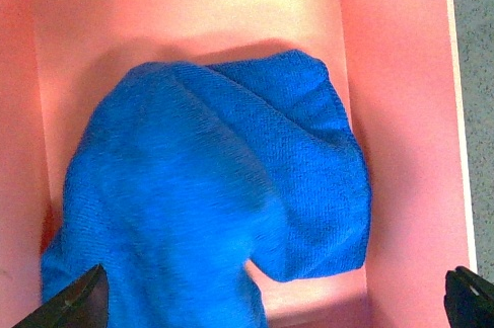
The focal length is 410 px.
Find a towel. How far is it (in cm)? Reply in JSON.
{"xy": [206, 169], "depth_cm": 20.5}
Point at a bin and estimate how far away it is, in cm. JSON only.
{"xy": [52, 17], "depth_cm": 26.0}
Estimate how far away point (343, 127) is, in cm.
27.0
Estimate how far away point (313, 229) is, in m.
0.252
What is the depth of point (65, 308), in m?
0.082
